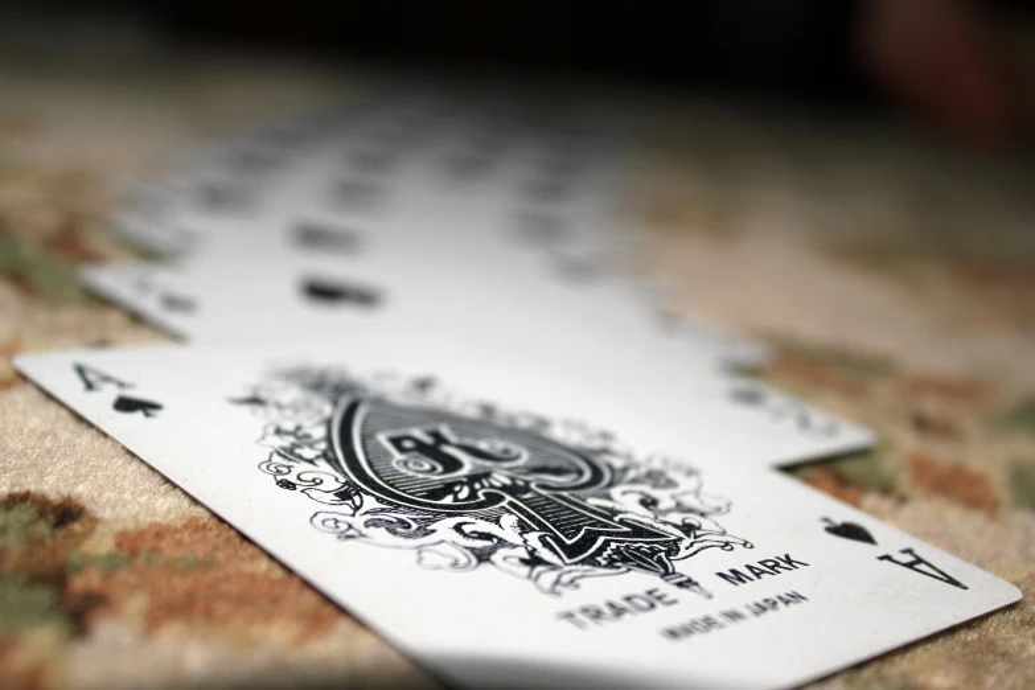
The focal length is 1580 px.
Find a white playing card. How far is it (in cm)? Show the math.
Location: (524, 514)
Opposite edges: (16, 364), (1007, 602)
Apparent span = √((1007 - 16)² + (602 - 364)²) = 1019 px
Actual span ≈ 9.3 cm
Depth = focal length × actual span / apparent span = 1580 × 9.3 / 1019 = 14.4 cm
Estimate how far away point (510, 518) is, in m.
0.14
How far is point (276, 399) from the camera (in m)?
0.16
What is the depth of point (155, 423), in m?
0.15
